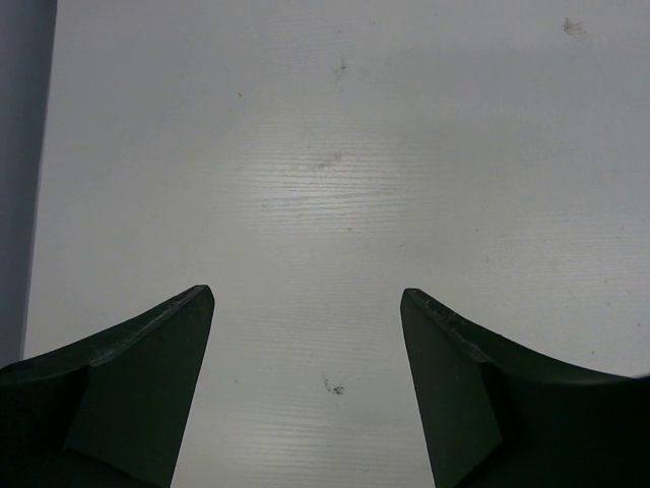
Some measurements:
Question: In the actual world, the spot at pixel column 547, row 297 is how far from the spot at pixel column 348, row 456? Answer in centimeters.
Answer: Approx. 19.7 cm.

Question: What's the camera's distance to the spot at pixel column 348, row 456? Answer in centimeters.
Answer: Approx. 30.7 cm.

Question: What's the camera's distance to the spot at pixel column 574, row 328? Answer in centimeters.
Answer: Approx. 29.8 cm.

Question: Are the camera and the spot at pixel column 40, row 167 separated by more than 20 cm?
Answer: Yep.

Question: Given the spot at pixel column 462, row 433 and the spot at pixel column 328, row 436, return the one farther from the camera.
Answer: The spot at pixel column 328, row 436.

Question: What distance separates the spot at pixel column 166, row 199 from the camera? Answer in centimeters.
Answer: Approx. 35.0 cm.

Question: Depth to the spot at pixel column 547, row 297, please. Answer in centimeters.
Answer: Approx. 30.3 cm.

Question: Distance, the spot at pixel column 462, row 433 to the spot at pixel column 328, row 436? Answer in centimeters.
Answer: Approx. 24.7 cm.

